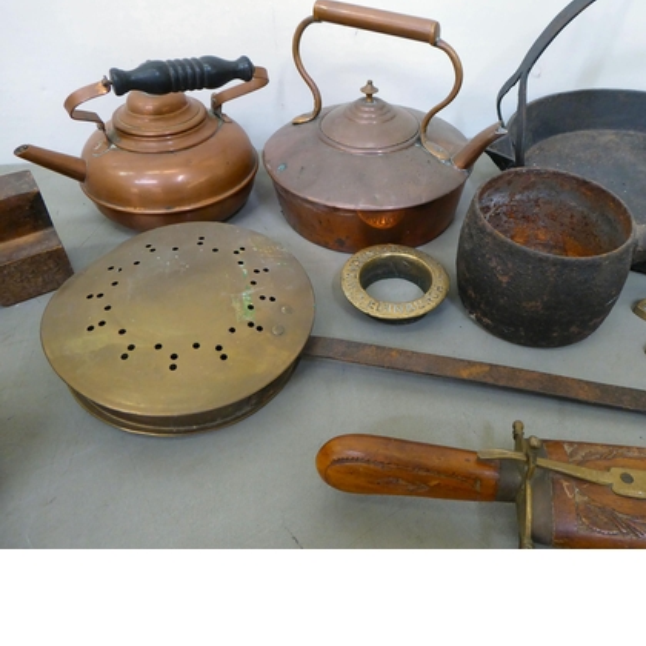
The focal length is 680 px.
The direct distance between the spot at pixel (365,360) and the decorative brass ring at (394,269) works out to 14.9 cm.
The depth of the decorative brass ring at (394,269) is 78.9 cm.
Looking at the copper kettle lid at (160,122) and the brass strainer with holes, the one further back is the copper kettle lid.
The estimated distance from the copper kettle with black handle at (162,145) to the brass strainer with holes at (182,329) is 24.9 cm.
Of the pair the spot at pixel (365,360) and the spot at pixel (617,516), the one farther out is the spot at pixel (365,360).
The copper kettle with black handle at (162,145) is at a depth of 77.0 cm.
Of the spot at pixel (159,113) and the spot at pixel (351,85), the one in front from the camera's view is the spot at pixel (159,113).
